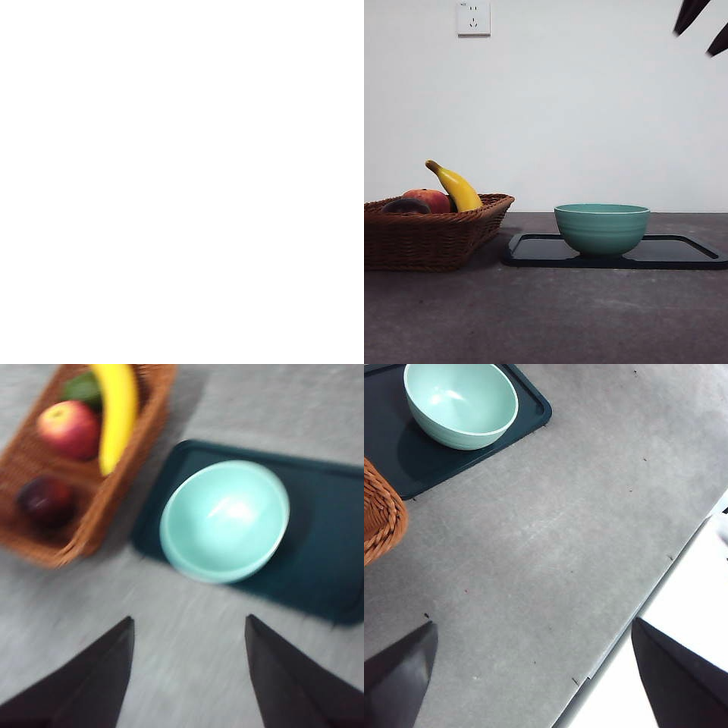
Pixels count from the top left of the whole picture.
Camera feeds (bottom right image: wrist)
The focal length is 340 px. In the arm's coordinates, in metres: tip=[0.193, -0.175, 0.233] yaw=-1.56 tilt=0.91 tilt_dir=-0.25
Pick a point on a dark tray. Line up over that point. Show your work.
Dark tray: pixel (371, 410)
Spot straight below the gripper: (459, 695)
Offset right in the picture ≈ -0.128 m
Offset up in the picture ≈ 0.285 m
Picture right, in the arm's axes = (cos(yaw), sin(yaw)) = (cos(-1.56), sin(-1.56)) = (0.011, -1.000)
Picture up, in the arm's axes = (-sin(yaw), cos(yaw)) = (1.000, 0.011)
Move = offset right × picture right + offset up × picture up = -0.128 × (0.011, -1.000) + 0.285 × (1.000, 0.011) = (0.284, 0.131) m
Target = tip + move = (0.193, -0.175) + (0.284, 0.131) = (0.477, -0.044) m
Distance to move = √(0.284² + 0.131²) = 0.313 m
Lined up already (within 0.02 m)? 0.313 ≥ 0.02, so no
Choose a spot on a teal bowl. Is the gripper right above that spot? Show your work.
Teal bowl: pixel (460, 403)
Spot straight below the gripper: (459, 695)
Offset right in the picture ≈ -0.035 m
Offset up in the picture ≈ 0.330 m
Picture right, in the arm's axes = (cos(yaw), sin(yaw)) = (cos(-1.56), sin(-1.56)) = (0.011, -1.000)
Picture up, in the arm's axes = (-sin(yaw), cos(yaw)) = (1.000, 0.011)
Move = offset right × picture right + offset up × picture up = -0.035 × (0.011, -1.000) + 0.330 × (1.000, 0.011) = (0.330, 0.039) m
Target = tip + move = (0.193, -0.175) + (0.330, 0.039) = (0.523, -0.136) m
Distance to move = √(0.330² + 0.039²) = 0.332 m
Lined up (within 0.02 m)? 0.332 ≥ 0.02, so no
